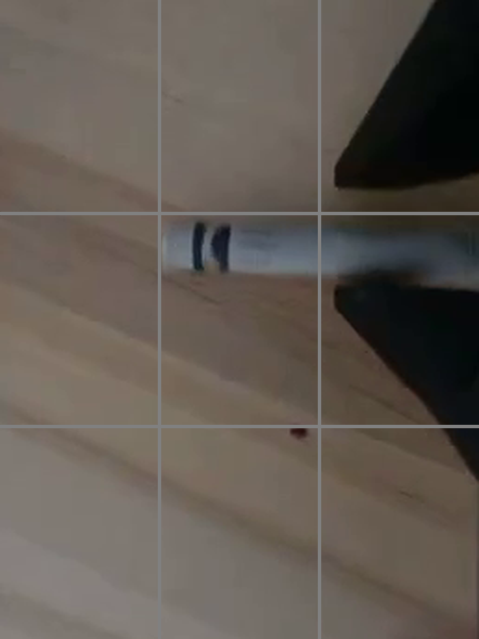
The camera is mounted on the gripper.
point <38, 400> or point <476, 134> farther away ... point <38, 400>
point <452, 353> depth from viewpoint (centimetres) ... 6
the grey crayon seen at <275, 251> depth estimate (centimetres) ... 11
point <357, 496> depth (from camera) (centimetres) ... 11
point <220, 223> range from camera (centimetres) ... 11
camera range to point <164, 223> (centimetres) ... 11
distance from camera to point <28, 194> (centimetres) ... 11
